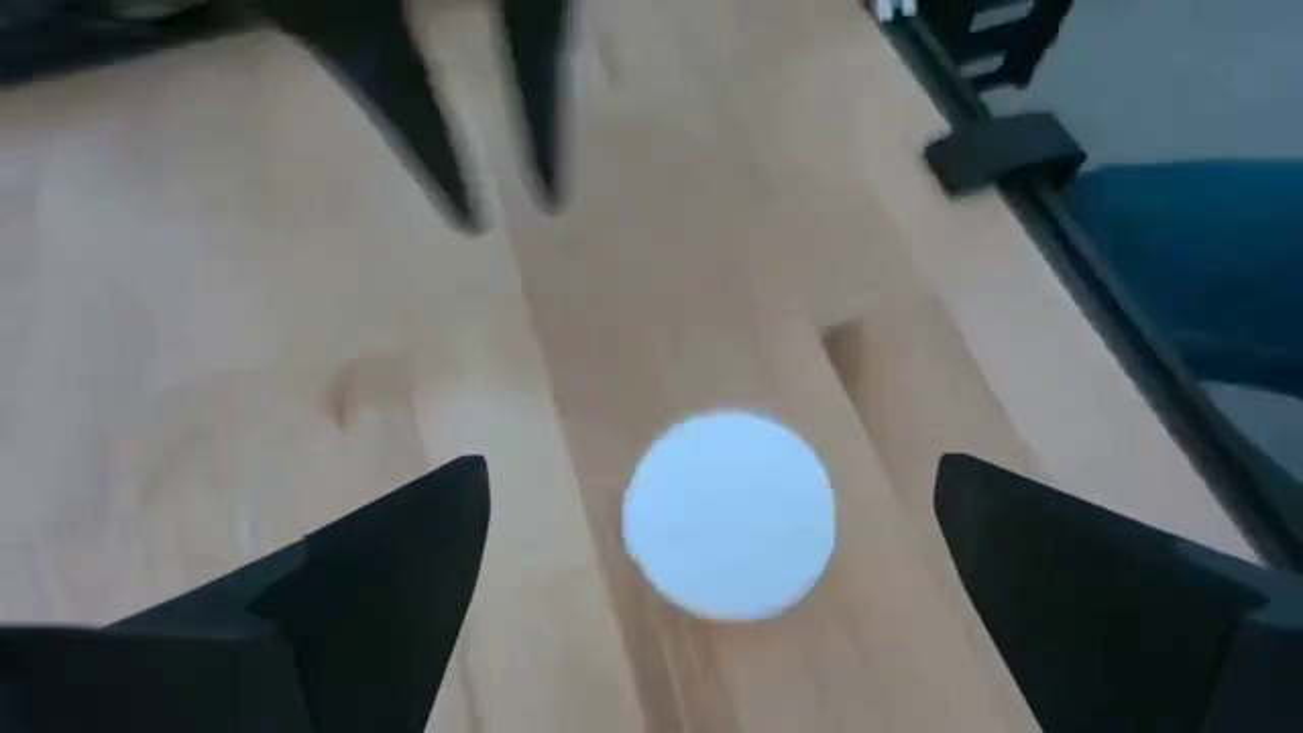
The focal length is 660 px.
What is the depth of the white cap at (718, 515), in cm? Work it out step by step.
Real size: about 4.5 cm
Endpoints: (621, 515), (835, 515)
Apparent size = 835 - 621 = 214 px
Distance from the camera = focal length * real size / apparent size = 660 * 4.5 / 214 = 13.9 cm
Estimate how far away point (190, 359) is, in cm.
23.1
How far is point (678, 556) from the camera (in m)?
0.135
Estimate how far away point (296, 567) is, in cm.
6.9
